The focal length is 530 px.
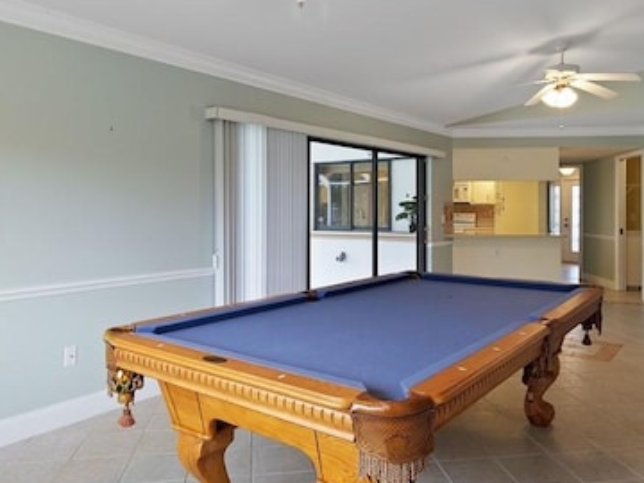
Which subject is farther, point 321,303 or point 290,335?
point 321,303

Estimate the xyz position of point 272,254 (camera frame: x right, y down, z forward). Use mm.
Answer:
(-384, 94, 4252)

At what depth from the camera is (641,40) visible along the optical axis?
437cm

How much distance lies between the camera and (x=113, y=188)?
330cm

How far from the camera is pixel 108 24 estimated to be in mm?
3091

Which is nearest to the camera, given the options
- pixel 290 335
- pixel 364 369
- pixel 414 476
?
pixel 414 476

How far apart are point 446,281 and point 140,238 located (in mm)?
2032

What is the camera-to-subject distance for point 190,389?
1775 mm

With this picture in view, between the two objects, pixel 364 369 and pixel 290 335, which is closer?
pixel 364 369

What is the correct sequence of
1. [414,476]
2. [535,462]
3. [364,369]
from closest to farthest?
[414,476] → [364,369] → [535,462]

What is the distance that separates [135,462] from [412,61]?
3.41 meters

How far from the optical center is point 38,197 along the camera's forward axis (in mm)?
2979

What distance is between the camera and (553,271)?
7066mm

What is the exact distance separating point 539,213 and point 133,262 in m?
5.68

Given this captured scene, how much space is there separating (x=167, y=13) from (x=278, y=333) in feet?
6.68

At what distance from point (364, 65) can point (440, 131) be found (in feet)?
9.31

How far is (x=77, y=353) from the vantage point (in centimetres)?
324

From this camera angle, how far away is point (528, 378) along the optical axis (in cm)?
290

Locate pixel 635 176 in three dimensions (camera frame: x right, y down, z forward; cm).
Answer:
(495, -104, 820)

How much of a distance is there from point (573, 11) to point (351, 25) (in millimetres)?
1577

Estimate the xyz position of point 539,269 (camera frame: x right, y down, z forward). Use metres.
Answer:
(2.91, 0.35, 7.09)

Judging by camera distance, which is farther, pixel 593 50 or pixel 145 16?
pixel 593 50

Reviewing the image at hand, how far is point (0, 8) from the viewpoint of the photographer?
2.72 metres
